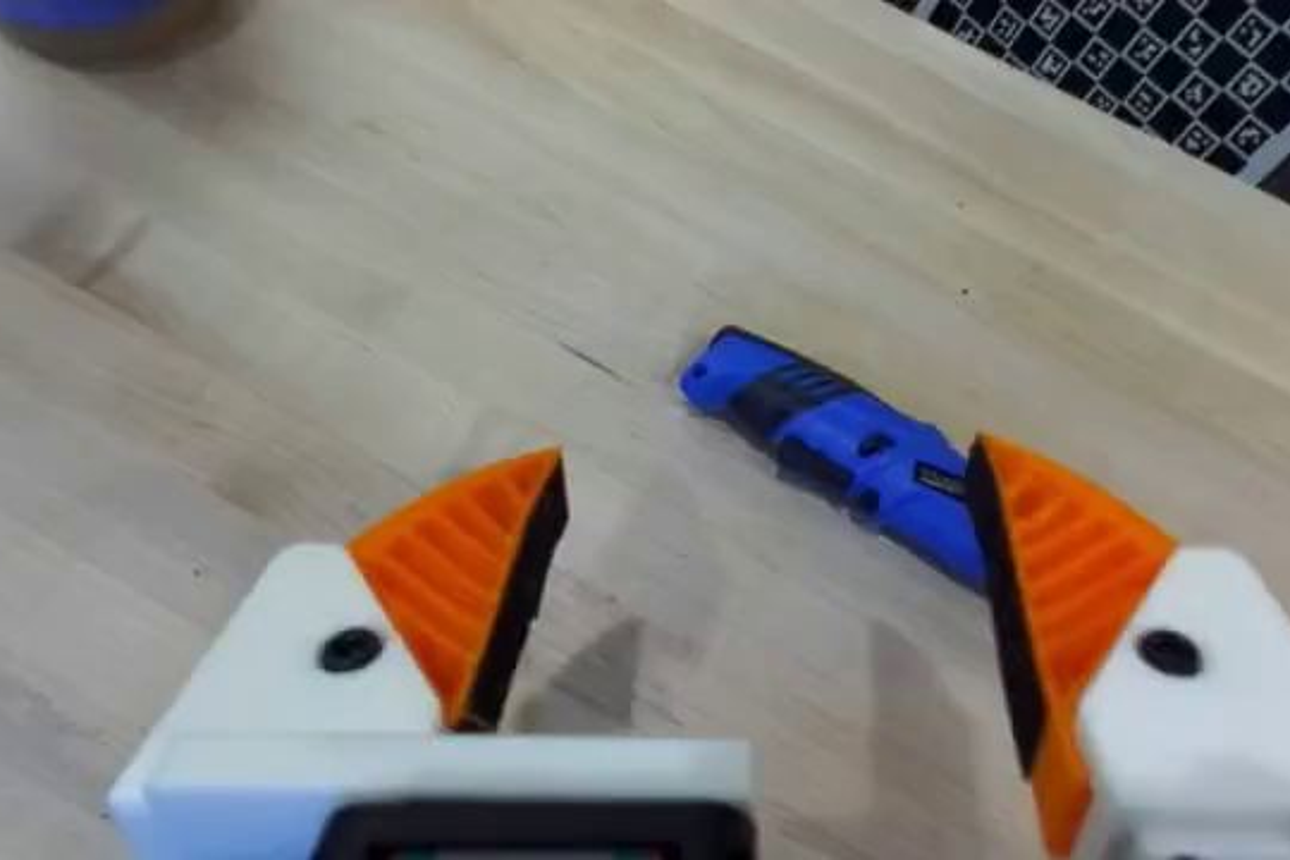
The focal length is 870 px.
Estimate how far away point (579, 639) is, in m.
0.366
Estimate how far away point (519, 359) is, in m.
0.415
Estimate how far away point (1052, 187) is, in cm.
51.0
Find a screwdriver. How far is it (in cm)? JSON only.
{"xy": [846, 447], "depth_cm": 38.0}
